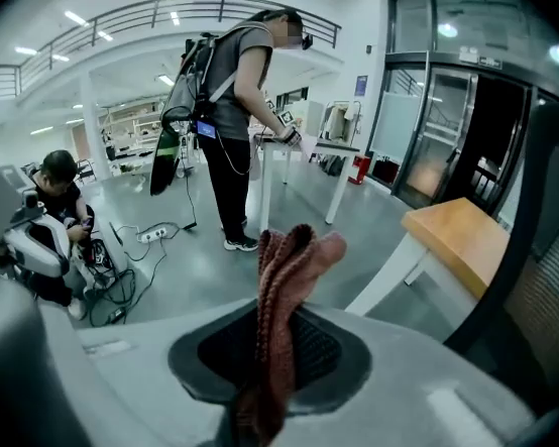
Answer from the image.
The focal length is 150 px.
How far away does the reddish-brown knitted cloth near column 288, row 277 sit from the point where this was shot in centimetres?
8.8
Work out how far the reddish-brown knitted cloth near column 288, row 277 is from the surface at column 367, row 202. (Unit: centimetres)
240.3
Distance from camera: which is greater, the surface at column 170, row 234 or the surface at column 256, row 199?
surface at column 256, row 199
